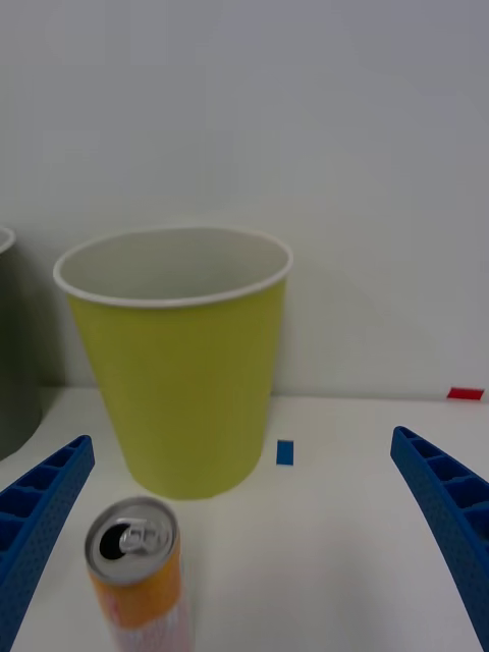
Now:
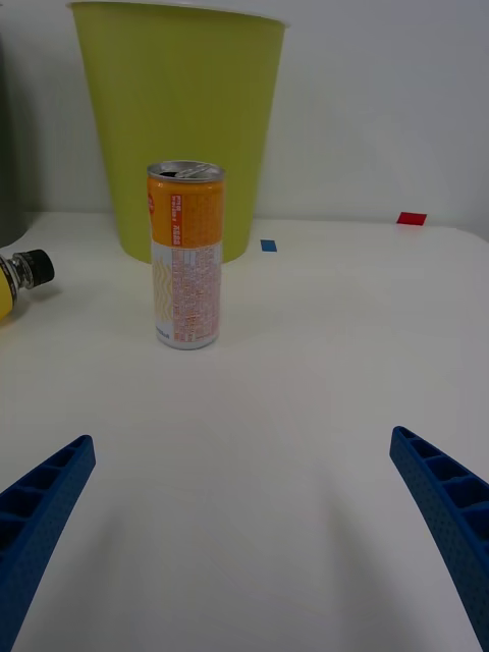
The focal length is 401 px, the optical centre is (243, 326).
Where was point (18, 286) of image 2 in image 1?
out of view
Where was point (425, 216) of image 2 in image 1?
[482, 391]
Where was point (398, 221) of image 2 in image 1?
[449, 396]
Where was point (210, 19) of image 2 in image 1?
[183, 313]
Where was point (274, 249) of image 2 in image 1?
[290, 458]
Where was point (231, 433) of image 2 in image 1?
out of view
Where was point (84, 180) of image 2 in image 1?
hidden
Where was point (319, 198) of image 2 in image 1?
[351, 375]
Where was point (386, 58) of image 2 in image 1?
[422, 245]
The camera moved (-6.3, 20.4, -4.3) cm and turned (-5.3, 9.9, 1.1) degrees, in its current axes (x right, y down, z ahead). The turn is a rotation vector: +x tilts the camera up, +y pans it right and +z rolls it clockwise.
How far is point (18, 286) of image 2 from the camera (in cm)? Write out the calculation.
Match in image 1: out of view, so can't triangulate
Depth by eye ≈ 32.9 cm
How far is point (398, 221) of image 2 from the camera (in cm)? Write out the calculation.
Match in image 1: (449, 396)
Lens distortion: small
Corrected for the turn = (449, 396) rotated by (5.3, -9.9, -1.1) degrees = (367, 352)
Disparity in y = 352 - 221 = 131 px
Pixels from centre = 352 - 326 = 26 px
Depth = (focal length · move down - pixels from centre · move ahead) / disparity = (401 · 20.4 - 26 · (-4.3)) / 131 = (8180.4 - (-111.8)) / 131 = 8292.2 / 131 = 63.3 cm
